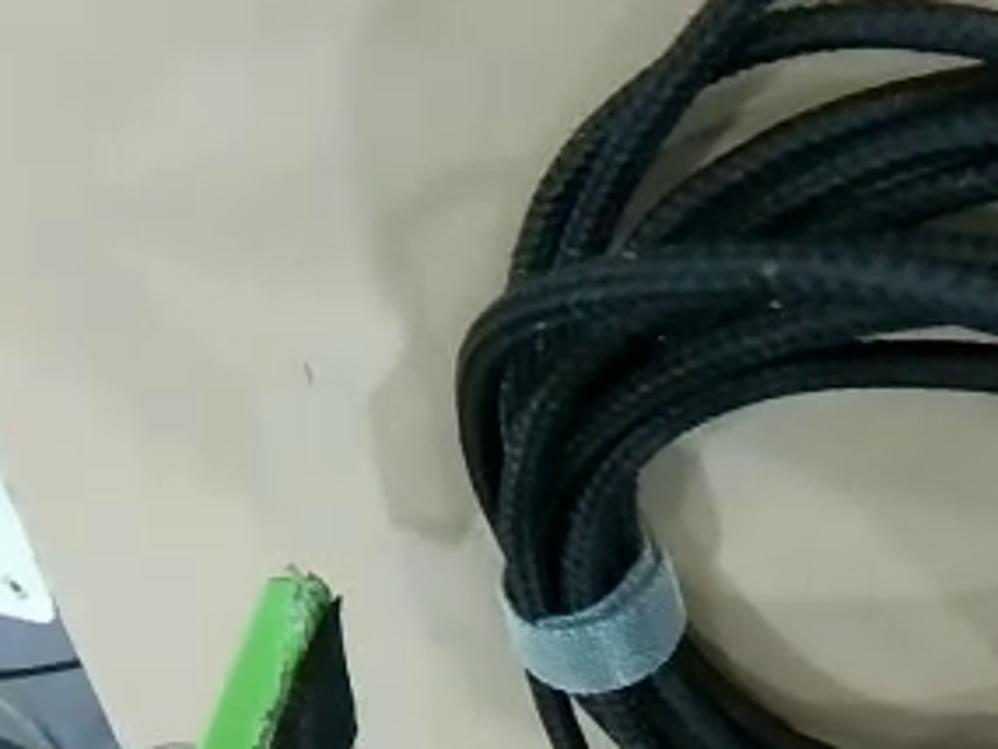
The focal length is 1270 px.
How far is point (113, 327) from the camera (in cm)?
15.4
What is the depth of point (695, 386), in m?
0.117
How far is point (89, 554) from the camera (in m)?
0.178
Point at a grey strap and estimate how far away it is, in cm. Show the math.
Pixel: (611, 645)
Edges: (522, 664), (681, 598)
Span in the image = √((681 - 522)² + (664 - 598)²) = 172 px
True span ≈ 2.0 cm
Distance from the camera = focal length · true span / span in the image = 1270 · 2.0 / 172 = 14.8 cm
